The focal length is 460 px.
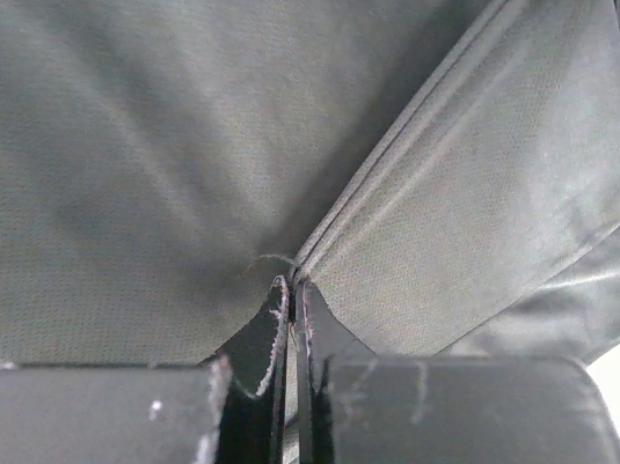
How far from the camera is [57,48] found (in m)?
0.107

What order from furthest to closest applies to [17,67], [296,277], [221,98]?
[296,277] → [221,98] → [17,67]

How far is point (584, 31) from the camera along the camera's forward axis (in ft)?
0.569

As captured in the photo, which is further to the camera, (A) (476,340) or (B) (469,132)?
(A) (476,340)

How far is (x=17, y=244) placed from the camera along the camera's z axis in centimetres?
11.5

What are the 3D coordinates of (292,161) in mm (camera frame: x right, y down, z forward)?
(-6, -22, 144)

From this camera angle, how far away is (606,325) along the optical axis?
243mm

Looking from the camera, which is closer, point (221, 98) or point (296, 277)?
point (221, 98)

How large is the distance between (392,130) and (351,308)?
0.212ft

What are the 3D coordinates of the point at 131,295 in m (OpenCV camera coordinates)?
(-0.052, 0.019, 0.132)

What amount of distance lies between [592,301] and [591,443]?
0.778 feet

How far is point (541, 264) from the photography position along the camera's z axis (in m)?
0.205

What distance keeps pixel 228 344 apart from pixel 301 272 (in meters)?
0.060

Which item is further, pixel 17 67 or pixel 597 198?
pixel 597 198

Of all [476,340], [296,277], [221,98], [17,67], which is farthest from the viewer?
[476,340]

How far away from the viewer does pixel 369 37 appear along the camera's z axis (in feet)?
0.471

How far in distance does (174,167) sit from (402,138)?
7.5 cm

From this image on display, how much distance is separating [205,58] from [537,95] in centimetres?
12.5

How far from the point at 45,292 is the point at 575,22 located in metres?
0.202

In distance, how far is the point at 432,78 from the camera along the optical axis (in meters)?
0.153

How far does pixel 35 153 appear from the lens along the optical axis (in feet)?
0.364

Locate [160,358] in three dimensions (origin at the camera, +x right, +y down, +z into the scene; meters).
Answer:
(-0.047, 0.040, 0.142)

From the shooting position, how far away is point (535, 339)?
21.8 centimetres
